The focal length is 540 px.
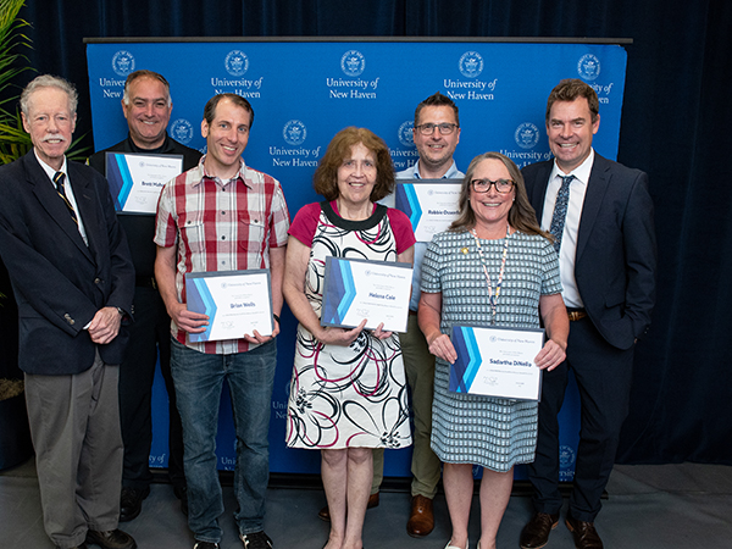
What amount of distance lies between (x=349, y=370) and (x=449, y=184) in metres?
0.93

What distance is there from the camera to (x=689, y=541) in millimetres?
2607

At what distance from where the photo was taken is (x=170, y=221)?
206 cm

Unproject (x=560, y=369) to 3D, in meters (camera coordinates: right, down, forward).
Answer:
(0.86, 0.42, 2.49)

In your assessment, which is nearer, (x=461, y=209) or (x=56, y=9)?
(x=461, y=209)

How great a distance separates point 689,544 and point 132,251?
2.86 metres

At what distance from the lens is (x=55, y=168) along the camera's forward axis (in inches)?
75.4

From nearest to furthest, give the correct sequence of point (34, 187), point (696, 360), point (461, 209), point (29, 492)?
point (34, 187) → point (461, 209) → point (29, 492) → point (696, 360)

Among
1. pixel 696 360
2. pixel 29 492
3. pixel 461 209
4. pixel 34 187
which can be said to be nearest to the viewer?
pixel 34 187

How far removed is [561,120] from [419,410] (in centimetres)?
145

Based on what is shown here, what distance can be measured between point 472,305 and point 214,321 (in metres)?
0.96

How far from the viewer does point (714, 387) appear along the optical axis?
340cm

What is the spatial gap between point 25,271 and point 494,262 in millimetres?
1682

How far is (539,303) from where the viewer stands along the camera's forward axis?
84.9 inches

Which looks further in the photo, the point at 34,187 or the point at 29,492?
the point at 29,492

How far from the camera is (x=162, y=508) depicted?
8.59 ft

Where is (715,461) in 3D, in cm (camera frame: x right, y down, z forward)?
(205, 110, 338)

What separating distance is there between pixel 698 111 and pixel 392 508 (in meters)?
2.71

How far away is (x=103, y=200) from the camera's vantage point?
6.82 ft

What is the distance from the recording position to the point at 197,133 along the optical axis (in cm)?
280

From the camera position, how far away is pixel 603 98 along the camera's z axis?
283 centimetres

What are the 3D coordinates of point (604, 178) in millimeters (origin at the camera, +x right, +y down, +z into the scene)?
(990, -400, 2353)

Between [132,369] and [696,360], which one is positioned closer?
[132,369]
